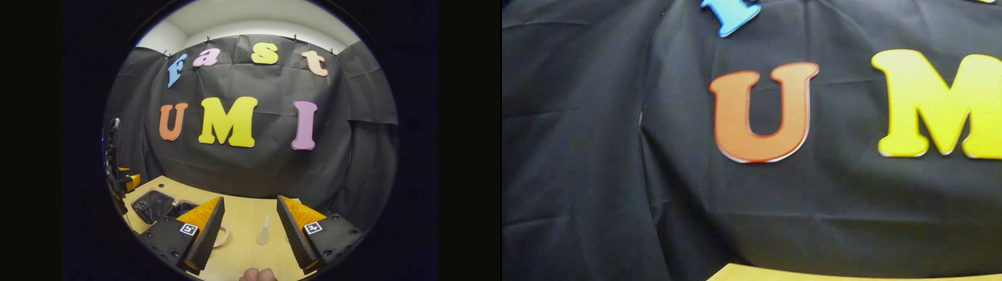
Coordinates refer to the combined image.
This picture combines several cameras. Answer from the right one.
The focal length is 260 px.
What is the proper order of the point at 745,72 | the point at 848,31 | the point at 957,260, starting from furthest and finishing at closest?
the point at 745,72
the point at 848,31
the point at 957,260

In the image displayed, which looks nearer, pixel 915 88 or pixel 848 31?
pixel 915 88

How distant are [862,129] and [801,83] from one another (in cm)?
18.8

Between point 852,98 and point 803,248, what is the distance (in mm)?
417

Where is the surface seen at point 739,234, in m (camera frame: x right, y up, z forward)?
(-0.041, -0.276, 0.625)

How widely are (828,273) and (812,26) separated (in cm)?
72.3

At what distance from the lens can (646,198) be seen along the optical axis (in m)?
0.780

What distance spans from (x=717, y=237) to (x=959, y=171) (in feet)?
2.161

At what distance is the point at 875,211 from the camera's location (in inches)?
18.56

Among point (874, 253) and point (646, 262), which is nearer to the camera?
point (874, 253)

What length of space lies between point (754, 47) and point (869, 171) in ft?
1.548

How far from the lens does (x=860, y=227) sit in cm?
48.3

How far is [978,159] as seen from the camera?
375 millimetres

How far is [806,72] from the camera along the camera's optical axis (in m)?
0.579

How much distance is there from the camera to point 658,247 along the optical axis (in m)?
0.768

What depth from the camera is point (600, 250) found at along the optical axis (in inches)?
26.38

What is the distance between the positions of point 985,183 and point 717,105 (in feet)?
2.260

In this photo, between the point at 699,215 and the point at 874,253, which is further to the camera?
the point at 699,215

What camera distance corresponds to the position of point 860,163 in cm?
49.7

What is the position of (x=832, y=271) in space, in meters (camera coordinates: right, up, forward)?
(0.187, -0.356, 0.509)

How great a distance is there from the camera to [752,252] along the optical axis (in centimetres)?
61.3

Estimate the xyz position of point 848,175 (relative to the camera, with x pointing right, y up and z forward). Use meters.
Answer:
(0.205, -0.081, 0.508)

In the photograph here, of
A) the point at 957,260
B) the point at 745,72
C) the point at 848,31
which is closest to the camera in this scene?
the point at 957,260
